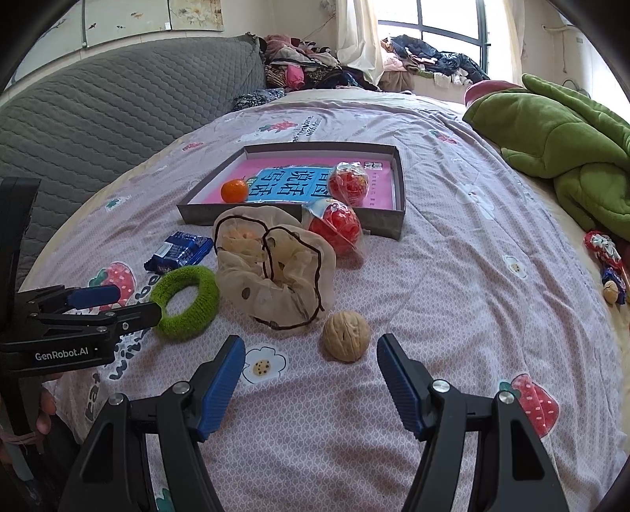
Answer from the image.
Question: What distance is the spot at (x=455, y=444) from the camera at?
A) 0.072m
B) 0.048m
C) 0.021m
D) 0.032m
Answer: B

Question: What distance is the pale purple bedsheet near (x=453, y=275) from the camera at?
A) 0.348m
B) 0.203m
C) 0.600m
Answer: B

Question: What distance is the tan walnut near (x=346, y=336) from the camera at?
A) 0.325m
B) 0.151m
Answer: B

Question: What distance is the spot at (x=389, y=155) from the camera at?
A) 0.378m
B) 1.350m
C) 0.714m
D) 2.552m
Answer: A

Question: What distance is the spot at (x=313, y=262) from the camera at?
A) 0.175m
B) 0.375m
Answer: A

